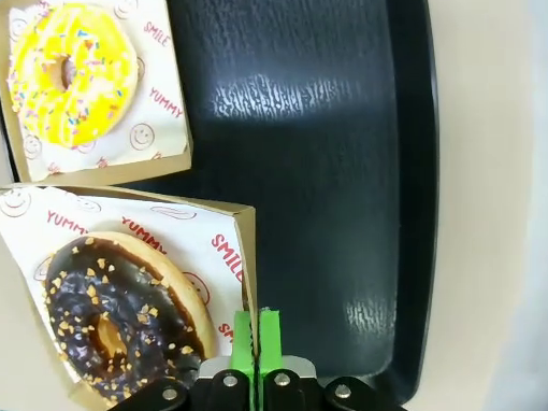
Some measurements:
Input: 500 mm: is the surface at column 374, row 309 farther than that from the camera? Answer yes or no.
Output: no
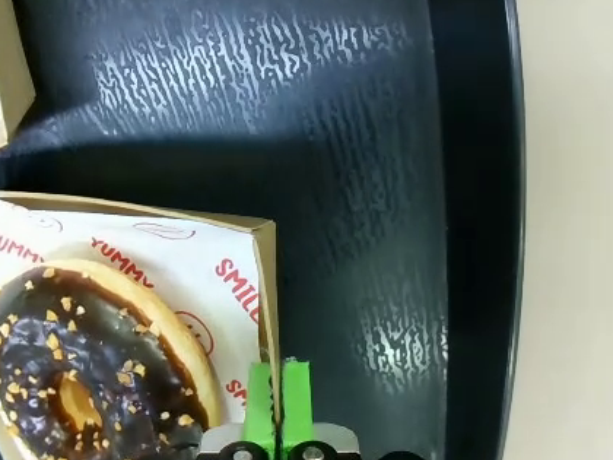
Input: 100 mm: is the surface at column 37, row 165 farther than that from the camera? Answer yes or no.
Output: yes
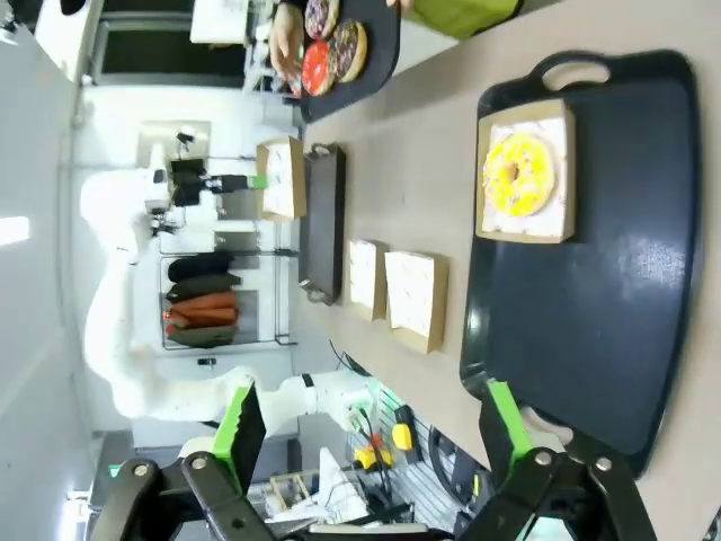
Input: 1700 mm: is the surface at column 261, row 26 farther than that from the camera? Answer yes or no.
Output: yes
